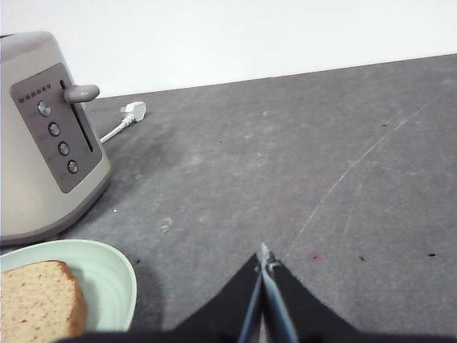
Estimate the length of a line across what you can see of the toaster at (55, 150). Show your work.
Actual size ≈ 19.4 cm
Edge pixels: (55, 41), (55, 234)
Size in pixels = 234 - 41 = 193 px
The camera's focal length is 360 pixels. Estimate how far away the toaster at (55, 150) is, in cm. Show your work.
Depth = focal length * actual size / size in pixels = 360 * 19.4 / 193 = 36.2 cm
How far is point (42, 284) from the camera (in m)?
0.29
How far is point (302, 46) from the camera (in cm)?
72.3
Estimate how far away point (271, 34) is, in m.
0.72
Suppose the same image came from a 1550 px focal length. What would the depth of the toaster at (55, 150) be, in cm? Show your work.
Depth = focal length * actual size / size in pixels = 1550 * 19.4 / 193 = 155.8 cm
